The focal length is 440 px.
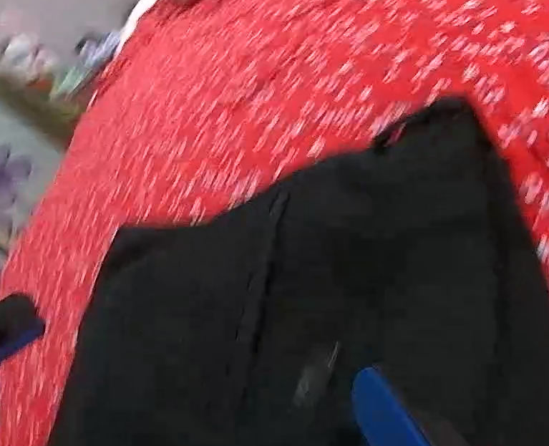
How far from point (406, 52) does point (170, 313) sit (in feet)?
0.851

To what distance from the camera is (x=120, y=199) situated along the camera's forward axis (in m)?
0.545

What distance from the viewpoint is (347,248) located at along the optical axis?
0.632ft

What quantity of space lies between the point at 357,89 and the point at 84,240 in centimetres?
40.3

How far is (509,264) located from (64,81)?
2064mm

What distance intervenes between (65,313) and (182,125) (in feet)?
0.907

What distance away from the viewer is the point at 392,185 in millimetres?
189

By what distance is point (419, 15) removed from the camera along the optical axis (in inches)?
13.15

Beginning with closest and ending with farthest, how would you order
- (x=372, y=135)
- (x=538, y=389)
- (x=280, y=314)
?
(x=538, y=389)
(x=280, y=314)
(x=372, y=135)

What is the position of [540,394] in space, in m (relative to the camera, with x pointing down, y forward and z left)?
(0.052, 0.118, -0.091)

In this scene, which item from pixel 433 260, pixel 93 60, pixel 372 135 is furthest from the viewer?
pixel 93 60

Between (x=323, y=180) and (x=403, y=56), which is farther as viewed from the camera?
(x=403, y=56)

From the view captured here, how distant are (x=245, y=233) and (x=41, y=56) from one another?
2.032 metres

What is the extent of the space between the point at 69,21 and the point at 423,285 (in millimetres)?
2104

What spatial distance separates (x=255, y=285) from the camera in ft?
0.711

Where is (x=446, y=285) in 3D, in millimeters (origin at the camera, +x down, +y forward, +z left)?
(21, 150, -63)

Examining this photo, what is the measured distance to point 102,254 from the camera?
0.482 meters

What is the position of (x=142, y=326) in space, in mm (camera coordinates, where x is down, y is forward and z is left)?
(64, 259, 81)

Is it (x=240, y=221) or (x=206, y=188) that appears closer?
(x=240, y=221)

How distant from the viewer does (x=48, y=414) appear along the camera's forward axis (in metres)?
0.342

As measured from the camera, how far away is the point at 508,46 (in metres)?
0.247

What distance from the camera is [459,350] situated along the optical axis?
5.27 inches

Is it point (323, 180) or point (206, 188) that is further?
point (206, 188)
